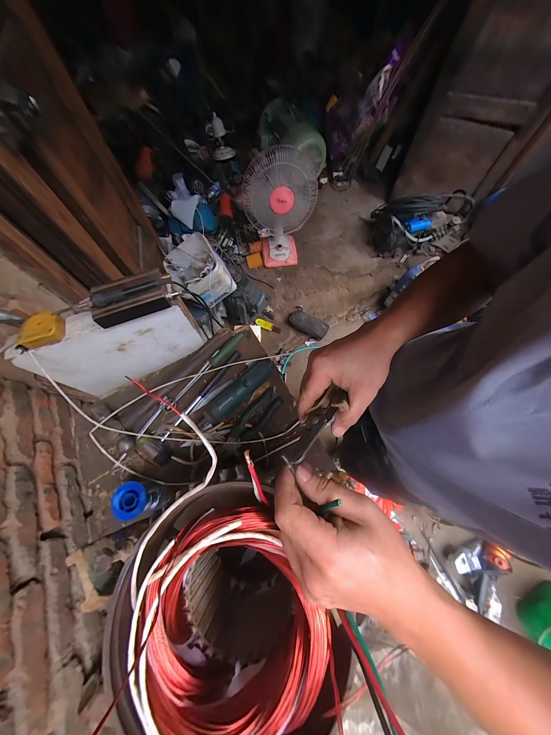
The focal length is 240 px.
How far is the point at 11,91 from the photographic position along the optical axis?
0.50 m

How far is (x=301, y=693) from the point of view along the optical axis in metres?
0.19

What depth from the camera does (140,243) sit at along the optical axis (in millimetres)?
1079

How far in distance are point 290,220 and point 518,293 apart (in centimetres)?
137.7

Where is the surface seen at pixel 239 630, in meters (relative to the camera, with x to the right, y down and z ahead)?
(-0.043, 0.315, 0.283)

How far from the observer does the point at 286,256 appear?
5.267 feet

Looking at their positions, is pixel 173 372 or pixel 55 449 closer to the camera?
pixel 173 372

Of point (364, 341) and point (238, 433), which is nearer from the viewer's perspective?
point (364, 341)

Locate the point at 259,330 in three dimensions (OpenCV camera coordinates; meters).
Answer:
(-0.094, -0.224, 1.422)

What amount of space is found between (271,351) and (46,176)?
1.08m

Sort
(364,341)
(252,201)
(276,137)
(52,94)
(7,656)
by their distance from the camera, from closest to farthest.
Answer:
(364,341) → (7,656) → (52,94) → (252,201) → (276,137)

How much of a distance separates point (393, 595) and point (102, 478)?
564mm

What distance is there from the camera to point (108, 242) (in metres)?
0.80

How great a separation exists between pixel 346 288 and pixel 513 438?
1506 mm

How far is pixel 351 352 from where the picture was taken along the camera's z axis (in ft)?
0.81

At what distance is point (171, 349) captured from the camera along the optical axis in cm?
65.2

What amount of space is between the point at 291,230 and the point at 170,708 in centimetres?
166.3

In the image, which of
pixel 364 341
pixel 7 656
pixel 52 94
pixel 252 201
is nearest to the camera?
pixel 364 341

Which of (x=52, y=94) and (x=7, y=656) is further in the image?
(x=52, y=94)

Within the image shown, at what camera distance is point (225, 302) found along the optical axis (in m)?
1.28

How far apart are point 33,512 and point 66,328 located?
43.8cm

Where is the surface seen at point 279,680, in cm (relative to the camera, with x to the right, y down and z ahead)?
(0.4, 27.0, 20.3)

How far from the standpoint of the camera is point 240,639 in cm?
27.0
